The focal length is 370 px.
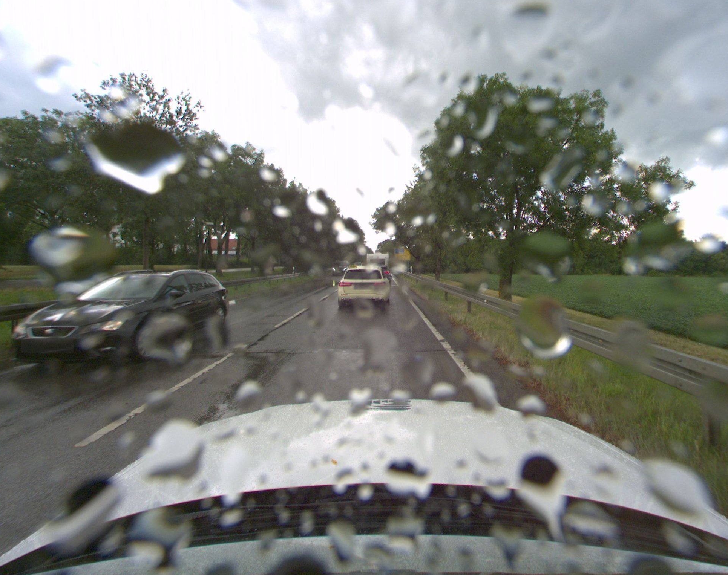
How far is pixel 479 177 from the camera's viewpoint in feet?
40.8

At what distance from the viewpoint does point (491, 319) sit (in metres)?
9.45

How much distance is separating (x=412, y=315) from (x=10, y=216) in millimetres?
30183

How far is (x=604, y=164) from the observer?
38.8ft

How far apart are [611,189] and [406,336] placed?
8.19m

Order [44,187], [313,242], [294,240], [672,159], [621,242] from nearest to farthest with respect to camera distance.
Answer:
[672,159] < [621,242] < [44,187] < [294,240] < [313,242]

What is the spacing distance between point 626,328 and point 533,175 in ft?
23.2

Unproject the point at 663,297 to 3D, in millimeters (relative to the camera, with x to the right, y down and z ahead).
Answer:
(22722, 740, 27143)

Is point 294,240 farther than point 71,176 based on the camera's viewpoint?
Yes

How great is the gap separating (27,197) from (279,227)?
1877cm

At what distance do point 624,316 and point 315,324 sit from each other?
16.1 m

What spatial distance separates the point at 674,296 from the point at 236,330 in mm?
33597

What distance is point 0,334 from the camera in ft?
27.4

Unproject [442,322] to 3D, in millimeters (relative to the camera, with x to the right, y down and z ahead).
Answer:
(2059, 889, 9575)

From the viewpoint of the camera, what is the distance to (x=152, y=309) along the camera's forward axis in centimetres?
660

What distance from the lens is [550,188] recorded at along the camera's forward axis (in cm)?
1383

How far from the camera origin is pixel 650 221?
12.5 m

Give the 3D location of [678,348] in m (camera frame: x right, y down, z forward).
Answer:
(9.44, 1.79, 10.84)

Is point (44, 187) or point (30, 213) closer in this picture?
point (44, 187)

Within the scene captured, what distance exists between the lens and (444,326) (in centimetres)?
894

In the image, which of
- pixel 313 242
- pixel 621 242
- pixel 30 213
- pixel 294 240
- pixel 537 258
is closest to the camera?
pixel 537 258

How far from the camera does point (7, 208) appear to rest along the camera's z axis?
2796 cm

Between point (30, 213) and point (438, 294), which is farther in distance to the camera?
point (30, 213)
